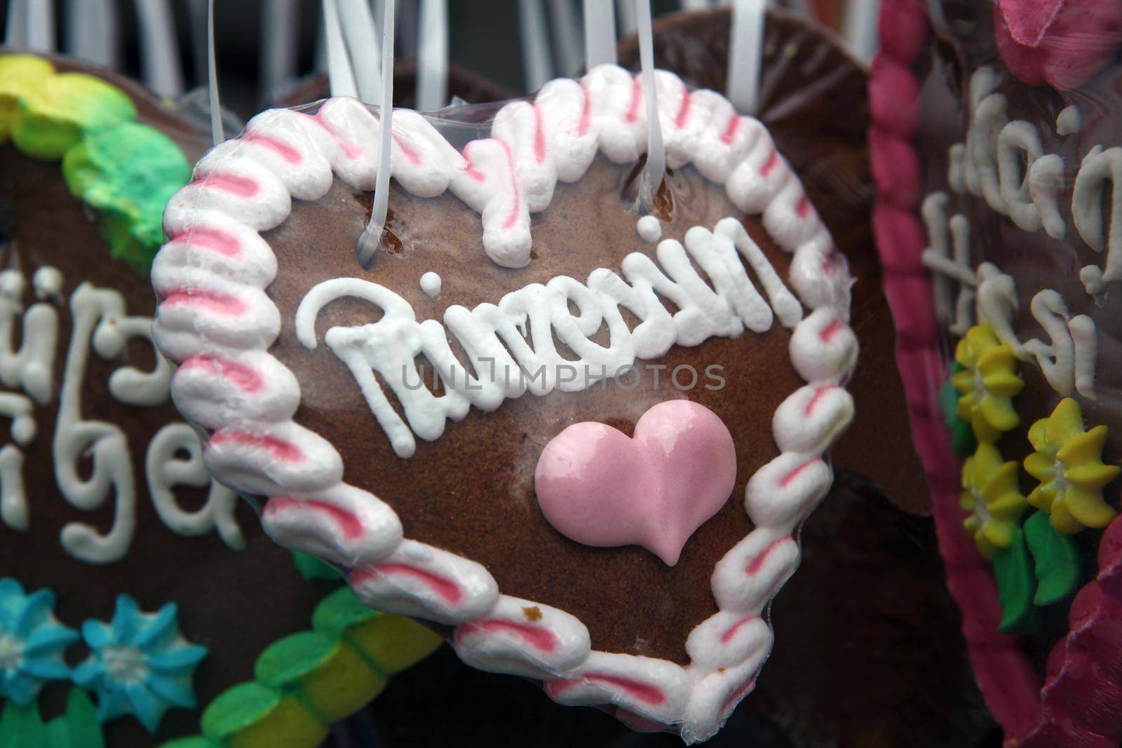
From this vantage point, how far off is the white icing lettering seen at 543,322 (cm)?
30.3 cm
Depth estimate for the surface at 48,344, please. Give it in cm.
34.5 cm
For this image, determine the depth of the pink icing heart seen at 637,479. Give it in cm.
30.2 cm
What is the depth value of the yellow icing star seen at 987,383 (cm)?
32.2 cm
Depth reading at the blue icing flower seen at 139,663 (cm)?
34.3 cm
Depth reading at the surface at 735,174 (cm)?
32.8 cm
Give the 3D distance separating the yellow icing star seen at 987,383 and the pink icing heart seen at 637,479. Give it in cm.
8.1 cm
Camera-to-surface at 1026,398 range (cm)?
31.9 cm
